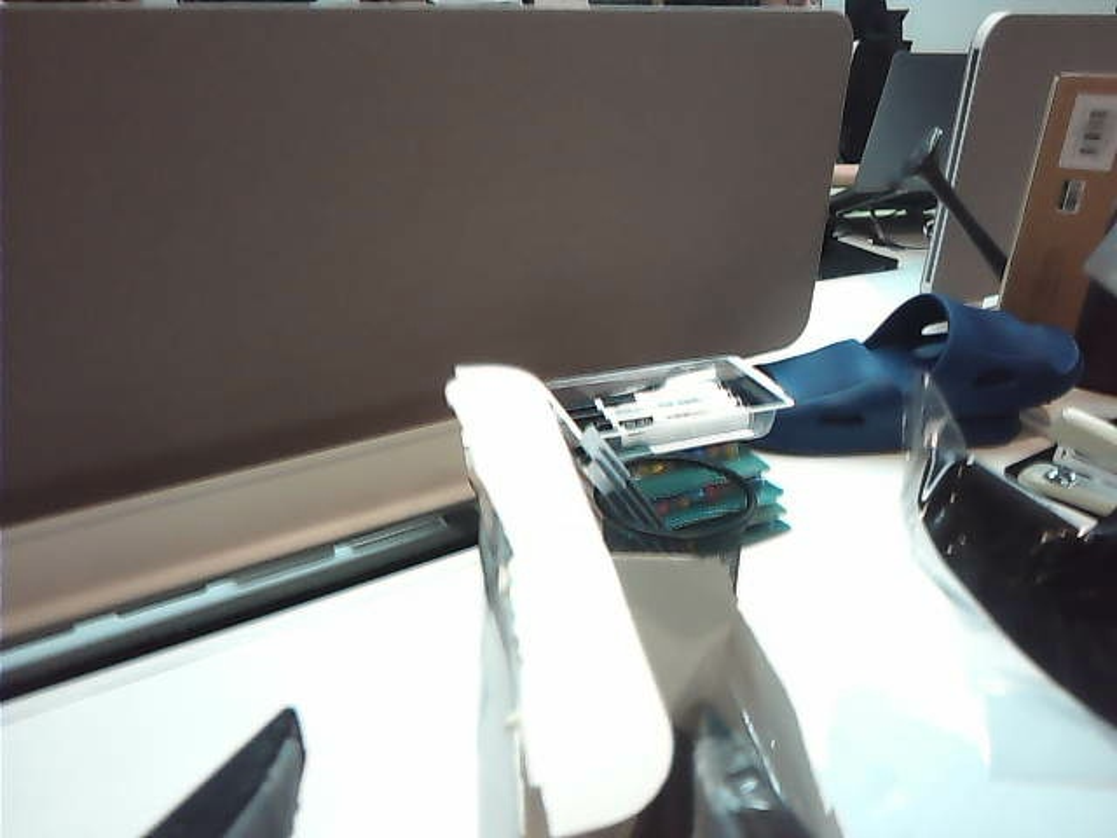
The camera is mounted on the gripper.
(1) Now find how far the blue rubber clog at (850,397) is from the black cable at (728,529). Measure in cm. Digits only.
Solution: 30.1
